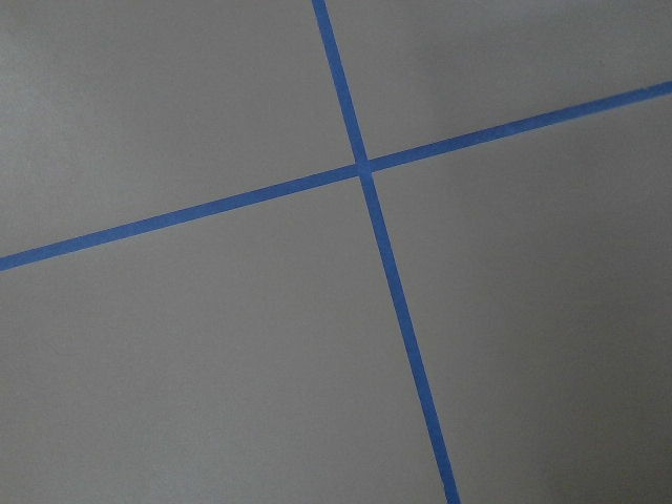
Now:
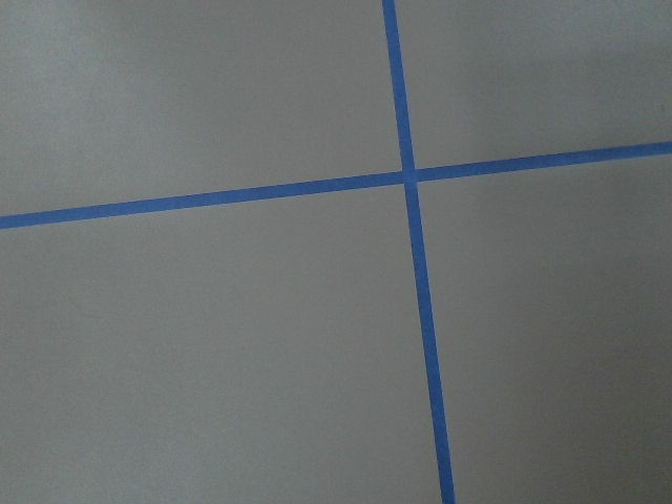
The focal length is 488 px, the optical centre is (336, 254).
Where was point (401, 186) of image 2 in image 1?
[357, 179]
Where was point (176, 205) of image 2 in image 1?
[135, 231]
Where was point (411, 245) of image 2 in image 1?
[375, 235]
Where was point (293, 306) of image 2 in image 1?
[268, 313]
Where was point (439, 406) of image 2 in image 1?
[425, 389]
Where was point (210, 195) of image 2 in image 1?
[168, 216]
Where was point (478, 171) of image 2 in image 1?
[430, 153]
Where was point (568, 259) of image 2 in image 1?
[530, 227]
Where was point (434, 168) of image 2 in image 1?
[386, 156]
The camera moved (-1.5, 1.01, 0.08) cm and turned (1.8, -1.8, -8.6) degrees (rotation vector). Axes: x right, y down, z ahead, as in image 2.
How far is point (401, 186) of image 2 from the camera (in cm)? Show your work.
Same point in image 1: (357, 179)
Lens distortion: small
Without the rotation = (357, 179) rotated by (-1.8, 1.8, 8.6) degrees = (382, 200)
Disparity in x = 382 - 401 = -19 px
Pixels from centre = 382 - 336 = 46 px
Depth = (focal length × move right - pixels from centre × move ahead) / disparity = (488 × (-1.5) - 46 × 0.08) / (-19) = (-732 - 3.68) / (-19) = -735.68 / (-19) = 38.7 cm
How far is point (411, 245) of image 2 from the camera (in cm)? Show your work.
Same point in image 1: (375, 235)
Lens distortion: small
Without the rotation = (375, 235) rotated by (-1.8, 1.8, 8.6) degrees = (392, 257)
Disparity in x = 392 - 411 = -19 px
Pixels from centre = 392 - 336 = 56 px
Depth = (focal length × move right - pixels from centre × move ahead) / disparity = (488 × (-1.5) - 56 × 0.08) / (-19) = (-732 - 4.48) / (-19) = -736.48 / (-19) = 38.8 cm
